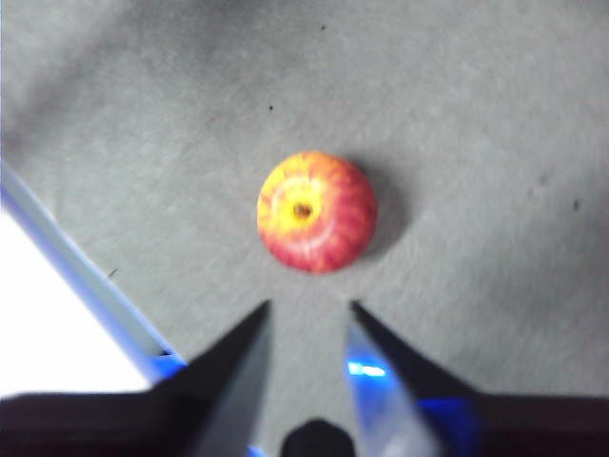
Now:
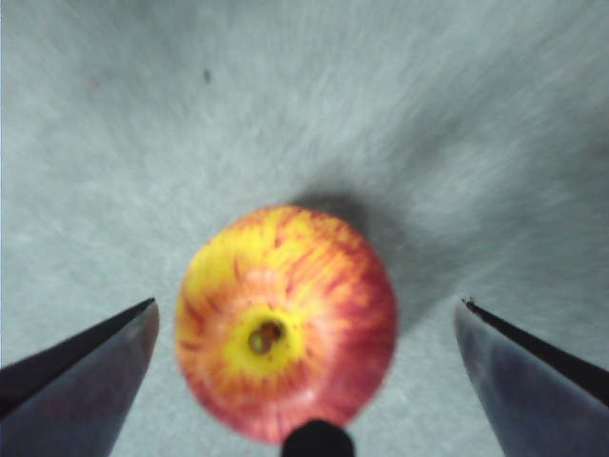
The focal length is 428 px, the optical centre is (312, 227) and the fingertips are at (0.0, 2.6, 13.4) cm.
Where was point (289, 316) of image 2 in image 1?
[312, 192]
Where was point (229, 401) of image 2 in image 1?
[284, 241]
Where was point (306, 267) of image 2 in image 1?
[318, 166]
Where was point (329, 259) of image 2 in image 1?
[329, 163]
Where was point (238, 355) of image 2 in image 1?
[288, 218]
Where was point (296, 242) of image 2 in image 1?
[313, 157]
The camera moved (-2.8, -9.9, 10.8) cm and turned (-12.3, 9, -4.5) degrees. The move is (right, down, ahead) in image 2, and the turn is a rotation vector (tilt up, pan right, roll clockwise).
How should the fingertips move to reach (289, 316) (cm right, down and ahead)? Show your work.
Match in image 1: (312, 192)
Lens distortion: small
Corrected for the turn = (312, 192) rotated by (12.3, -9, 4.5) degrees = (249, 93)
Disparity in y = 93 − 316 = -223 px
Pixels from centre = 93 − 227 = -134 px
Depth = (focal length × move down − pixels from centre × move ahead) ÷ disparity = (428 × (-9.9) − (-134) × 10.8) ÷ (-223) = (-4237.2 − (-1447.2)) ÷ (-223) = -2790 ÷ (-223) = 12.5 cm
Right of the camera = (x − centre x) × depth ÷ focal length = (289 − 312) × 12.5 ÷ 428 = -0.7 cm
Down from the camera = (y − centre y) × depth ÷ focal length = (316 − 227) × 12.5 ÷ 428 = 2.6 cm
From the fingertips = (right, down, depth) − fingertips = (-0.7, 2.6, 12.5) − (0.0, 2.6, 13.4) = (-0.7, 0.0, -0.9) cm
Between the fingers? yes
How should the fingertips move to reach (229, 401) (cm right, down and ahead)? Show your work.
Match in image 1: (284, 241)
Lens distortion: small
Corrected for the turn = (284, 241) rotated by (12.3, -9, 4.5) degrees = (217, 142)
Disparity in y = 142 − 401 = -259 px
Pixels from centre = 142 − 227 = -85 px
Depth = (focal length × move down − pixels from centre × move ahead) ÷ disparity = (428 × (-9.9) − (-85) × 10.8) ÷ (-259) = (-4237.2 − (-918)) ÷ (-259) = -3319.2 ÷ (-259) = 12.8 cm
Right of the camera = (x − centre x) × depth ÷ focal length = (229 − 312) × 12.8 ÷ 428 = -2.5 cm
Down from the camera = (y − centre y) × depth ÷ focal length = (401 − 227) × 12.8 ÷ 428 = 5.2 cm
From the fingertips = (right, down, depth) − fingertips = (-2.5, 5.2, 12.8) − (0.0, 2.6, 13.4) = (-2.5, 2.6, -0.6) cm
Between the fingers? no
